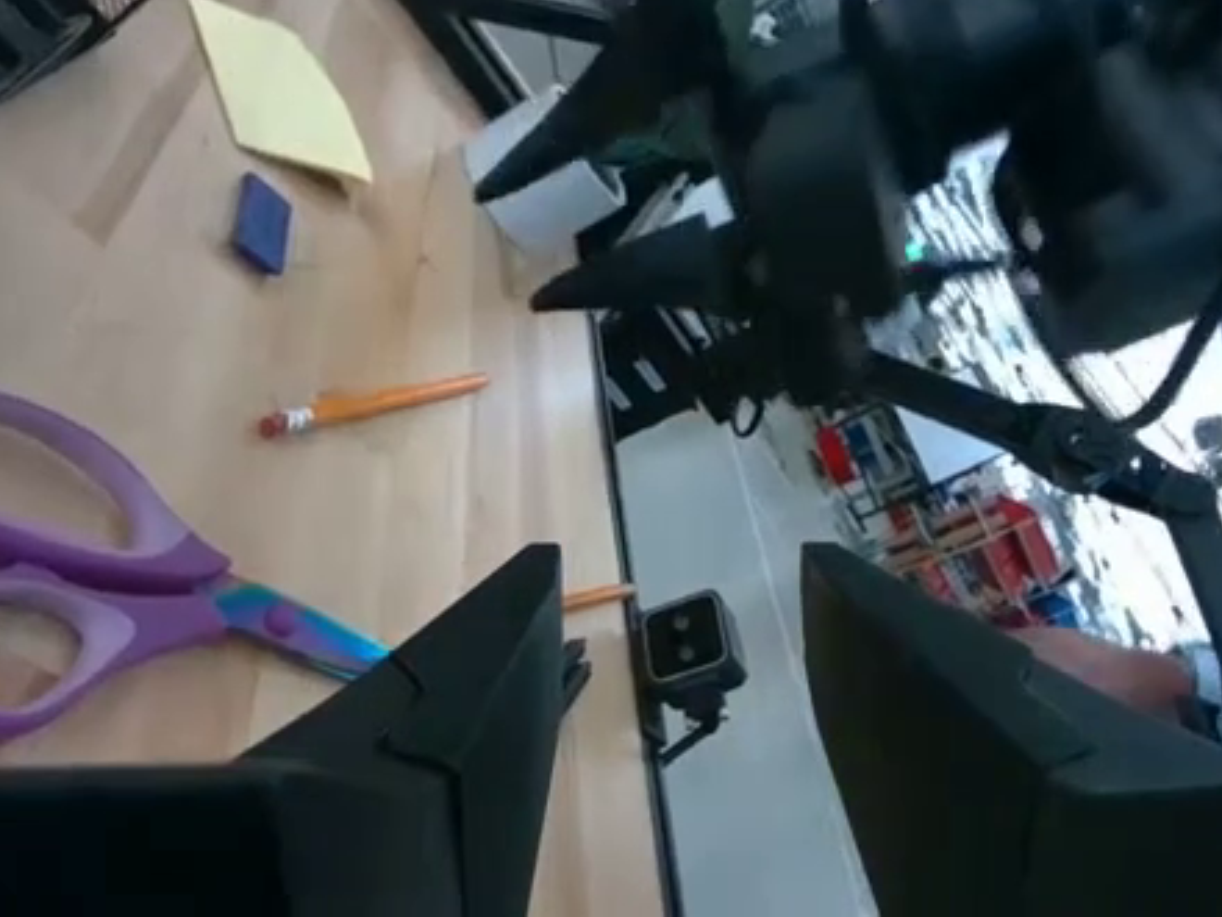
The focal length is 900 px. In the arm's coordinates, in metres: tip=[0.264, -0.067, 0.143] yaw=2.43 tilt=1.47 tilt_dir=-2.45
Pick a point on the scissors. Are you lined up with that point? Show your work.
Scissors: pixel (12, 543)
Spot straight below the gripper: left of the picture
Error right in the picture ≈ -0.028 m, ignoring height (the point only appears right of the landing spot because of the viewpoint)
Error up in the picture ≈ 0.079 m
Picture right, in the arm's axes = (cos(yaw), sin(yaw)) = (cos(2.43), sin(2.43)) = (-0.757, 0.653)
Picture up, in the arm's axes = (-sin(yaw), cos(yaw)) = (-0.653, -0.757)
Move = error right × picture right + error up × picture up = -0.028 × (-0.757, 0.653) + 0.079 × (-0.653, -0.757) = (-0.030, -0.078) m
Goal = tip + move = (0.264, -0.067) + (-0.030, -0.078) = (0.234, -0.145) m
Length of the move = √((-0.030)² + (-0.078)²) = 0.084 m
Lined up (within 0.02 m)? 0.084 ≥ 0.02, so no
